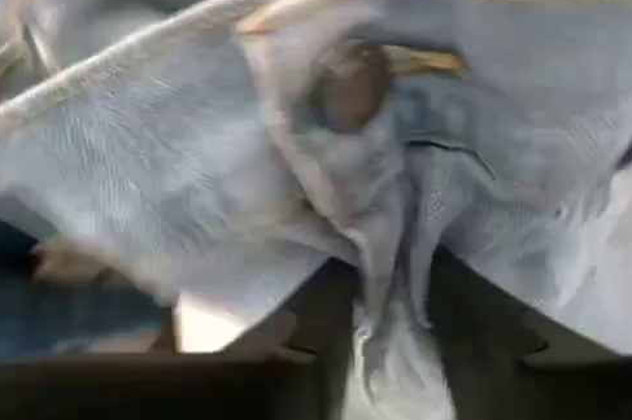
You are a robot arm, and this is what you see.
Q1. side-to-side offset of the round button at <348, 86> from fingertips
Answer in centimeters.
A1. 1.2 centimeters to the left to line up with the round button at <348, 86>.

